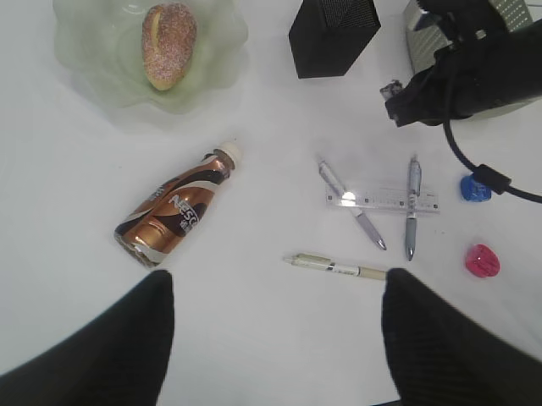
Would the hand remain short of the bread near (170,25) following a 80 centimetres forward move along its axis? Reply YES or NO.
NO.
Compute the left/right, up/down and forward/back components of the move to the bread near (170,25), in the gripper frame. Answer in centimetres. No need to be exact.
left 12, up 8, forward 41
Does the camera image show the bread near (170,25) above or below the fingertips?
Above.
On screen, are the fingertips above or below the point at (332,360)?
Above.
